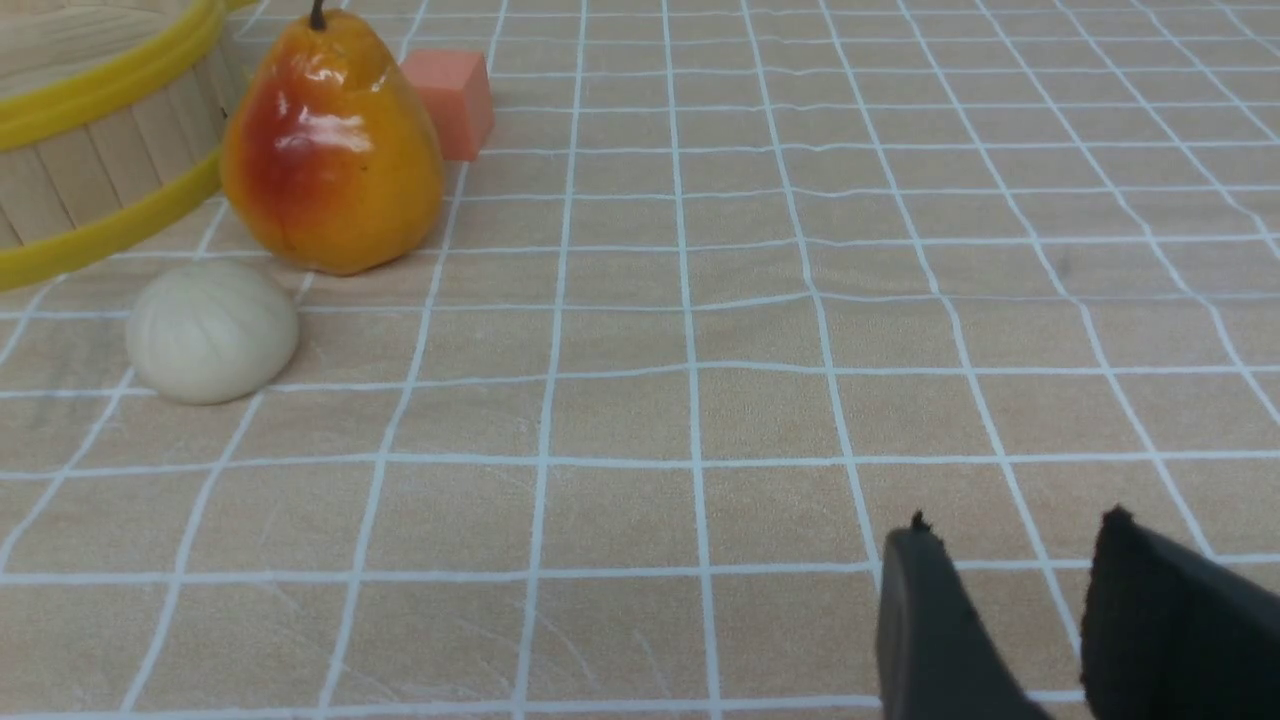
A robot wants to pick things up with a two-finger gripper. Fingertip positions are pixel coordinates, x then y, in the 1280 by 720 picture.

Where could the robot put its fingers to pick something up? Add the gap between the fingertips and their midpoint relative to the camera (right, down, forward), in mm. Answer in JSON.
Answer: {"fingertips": [[99, 386], [341, 337]], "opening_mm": 75, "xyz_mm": [-144, -5, 301]}

